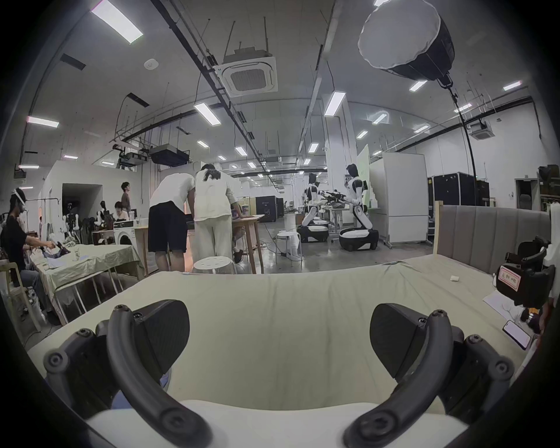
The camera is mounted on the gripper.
The surface at 331,130 and the surface at 195,216 are 19.0 ft apart.
The camera is separated from the surface at 362,145 by 20.9 ft.
The z-distance from the camera to the surface at 245,320 is 1.7 ft.
The distance between the lens and the surface at 208,99 is 12.3 ft.
